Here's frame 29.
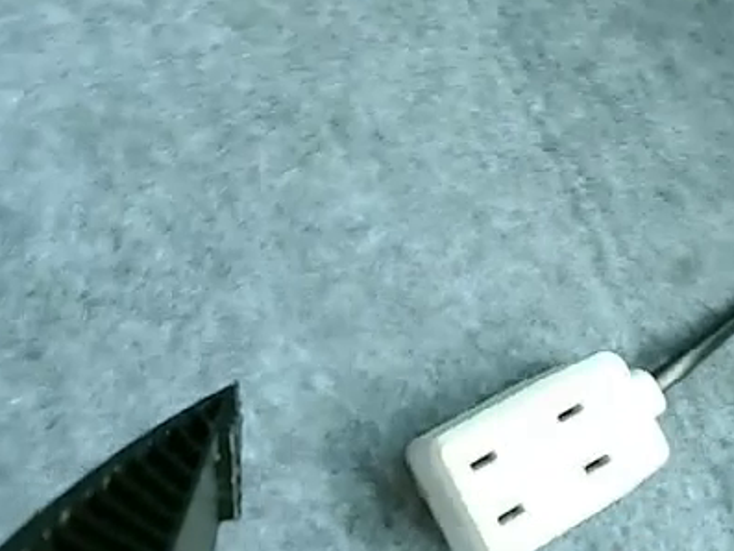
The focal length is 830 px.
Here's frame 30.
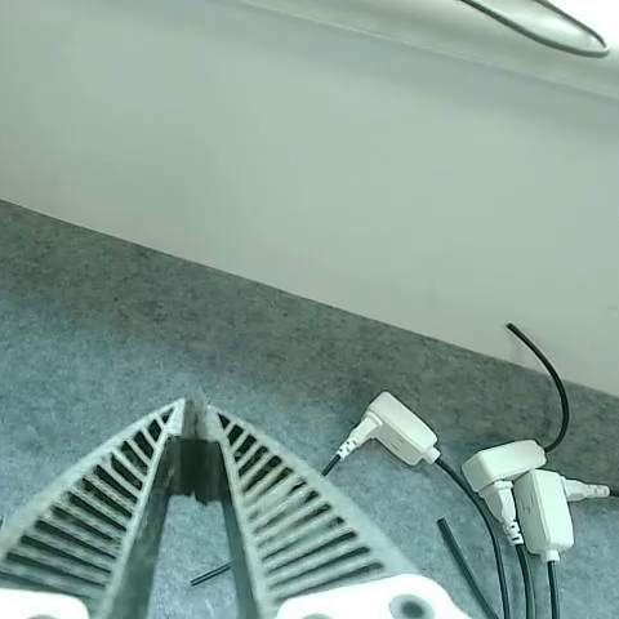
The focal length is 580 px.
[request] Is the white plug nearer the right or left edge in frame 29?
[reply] right
